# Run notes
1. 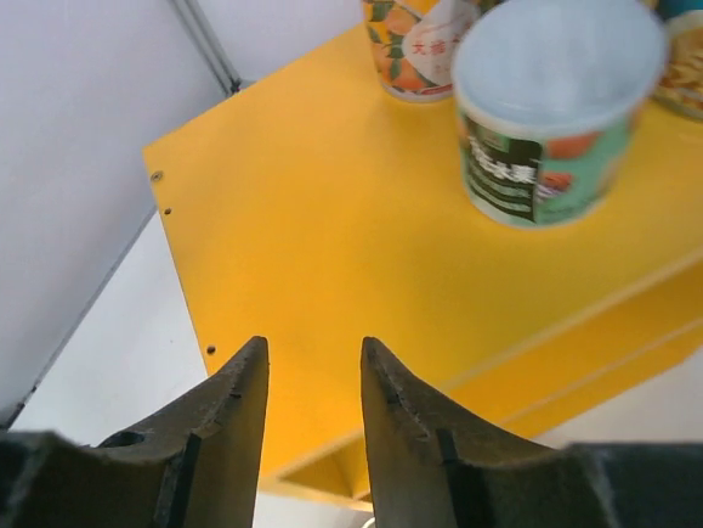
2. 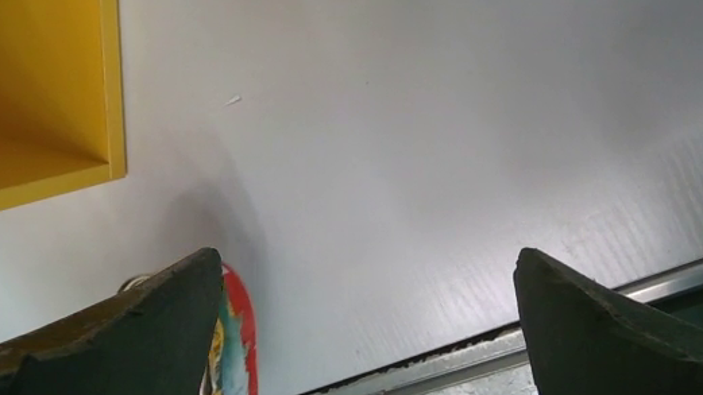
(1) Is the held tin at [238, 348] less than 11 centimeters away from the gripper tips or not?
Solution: no
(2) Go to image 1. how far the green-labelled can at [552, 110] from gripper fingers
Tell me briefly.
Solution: 11.0 centimeters in a straight line.
